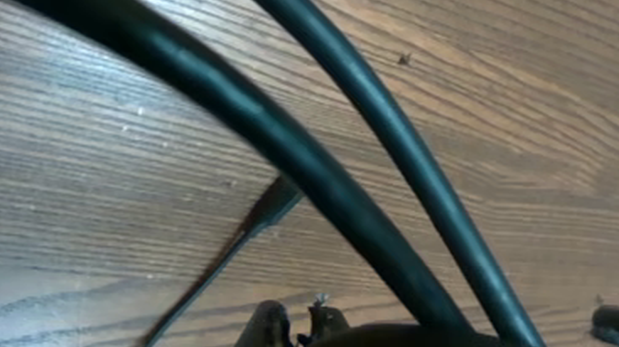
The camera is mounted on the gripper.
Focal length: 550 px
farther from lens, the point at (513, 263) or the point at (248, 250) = the point at (513, 263)
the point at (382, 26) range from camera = 31 centimetres
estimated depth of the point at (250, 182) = 29 centimetres
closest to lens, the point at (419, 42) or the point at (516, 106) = the point at (419, 42)
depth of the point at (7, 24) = 22 centimetres
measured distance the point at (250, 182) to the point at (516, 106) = 20 centimetres
